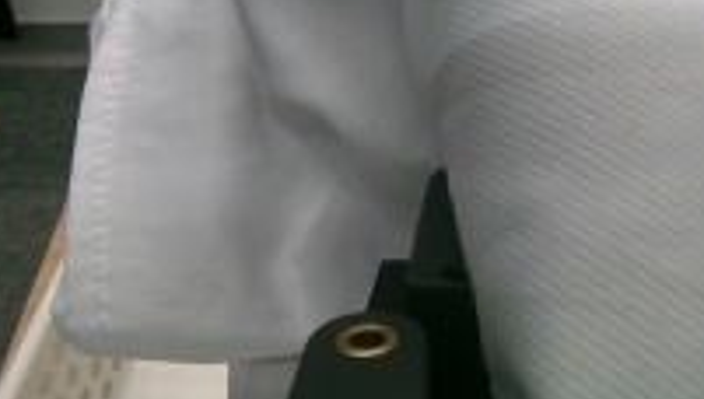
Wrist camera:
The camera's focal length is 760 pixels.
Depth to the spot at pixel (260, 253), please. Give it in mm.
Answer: 111 millimeters
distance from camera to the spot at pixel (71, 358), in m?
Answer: 0.314 meters
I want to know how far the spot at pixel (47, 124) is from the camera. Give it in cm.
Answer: 155.7 centimeters
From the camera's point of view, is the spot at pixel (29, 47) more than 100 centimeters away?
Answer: yep
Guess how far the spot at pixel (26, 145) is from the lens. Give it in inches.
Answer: 59.5 inches
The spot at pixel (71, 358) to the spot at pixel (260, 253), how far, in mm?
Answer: 229 millimeters
